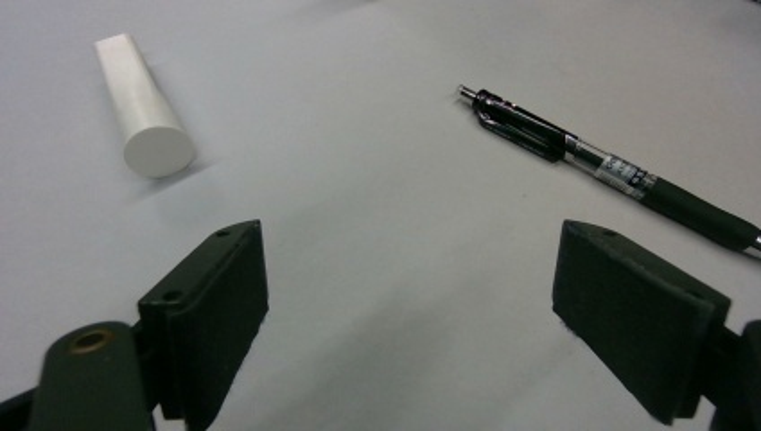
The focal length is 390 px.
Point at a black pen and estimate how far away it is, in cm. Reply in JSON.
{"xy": [505, 119], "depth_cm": 18.4}
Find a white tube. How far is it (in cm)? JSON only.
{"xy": [160, 151], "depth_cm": 16.6}
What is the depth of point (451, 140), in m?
0.187
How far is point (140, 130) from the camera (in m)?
0.158
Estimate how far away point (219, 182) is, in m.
0.173
